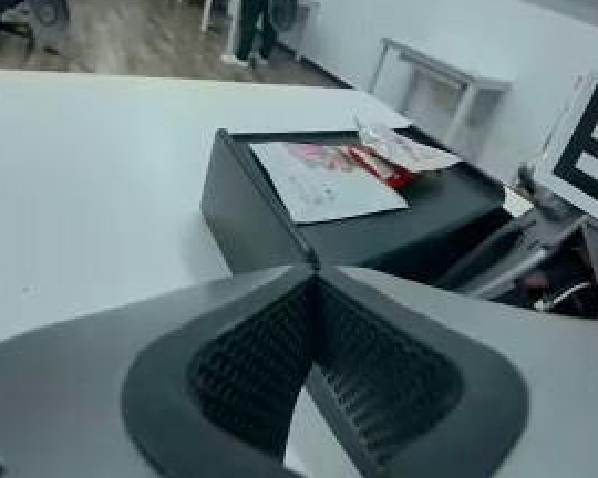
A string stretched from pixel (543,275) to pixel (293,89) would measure 0.513 metres.
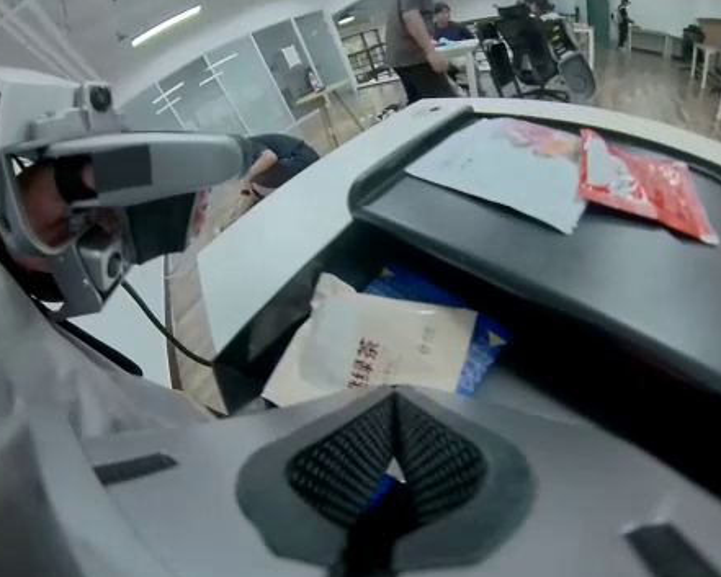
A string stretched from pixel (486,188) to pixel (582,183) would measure 0.044 metres.
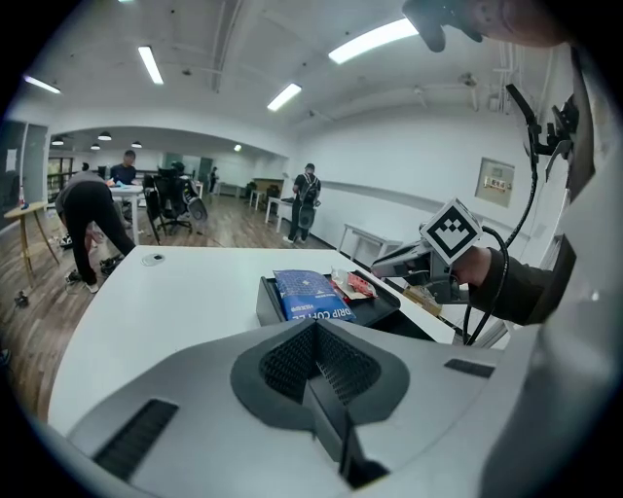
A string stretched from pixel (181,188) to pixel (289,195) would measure 3.155 metres.
